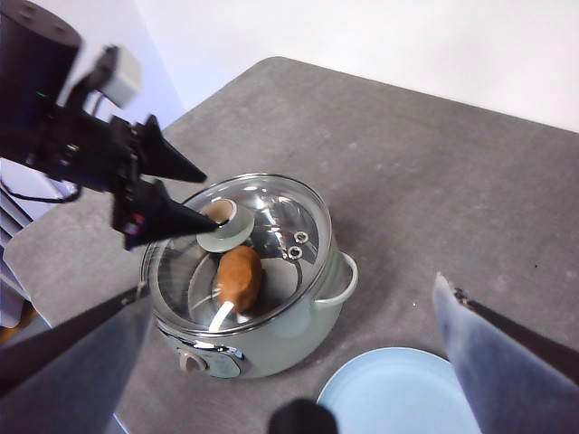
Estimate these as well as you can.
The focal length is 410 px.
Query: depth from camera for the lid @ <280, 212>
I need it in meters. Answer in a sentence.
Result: Looking through the camera, the lid @ <280, 212> is about 0.566 m away.
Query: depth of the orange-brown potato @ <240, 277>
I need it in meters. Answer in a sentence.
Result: Measured from the camera, the orange-brown potato @ <240, 277> is 0.501 m away.
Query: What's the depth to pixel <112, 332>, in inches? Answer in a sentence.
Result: Pixel <112, 332> is at a depth of 4.0 in.
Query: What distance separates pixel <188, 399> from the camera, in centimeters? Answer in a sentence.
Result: Pixel <188, 399> is at a depth of 52.0 cm.
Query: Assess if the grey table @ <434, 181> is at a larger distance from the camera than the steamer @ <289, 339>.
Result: yes
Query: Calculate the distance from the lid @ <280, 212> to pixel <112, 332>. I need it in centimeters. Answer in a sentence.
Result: A straight line from the lid @ <280, 212> to pixel <112, 332> would be 46.5 cm long.
